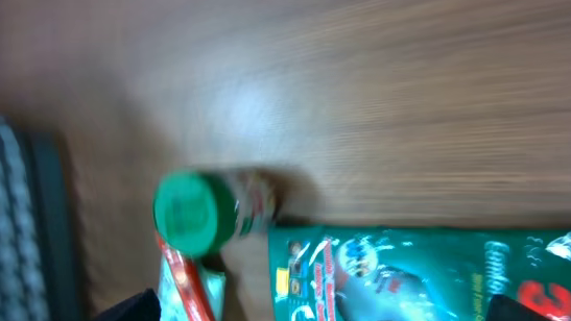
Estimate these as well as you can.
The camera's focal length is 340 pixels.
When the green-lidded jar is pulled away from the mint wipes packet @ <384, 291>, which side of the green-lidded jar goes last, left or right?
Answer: right
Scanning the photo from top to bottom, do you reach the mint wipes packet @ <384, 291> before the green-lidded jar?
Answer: no
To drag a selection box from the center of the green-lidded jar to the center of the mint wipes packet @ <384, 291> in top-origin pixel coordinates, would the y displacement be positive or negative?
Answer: positive
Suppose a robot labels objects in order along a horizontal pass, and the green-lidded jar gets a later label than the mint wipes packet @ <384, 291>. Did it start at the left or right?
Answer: right
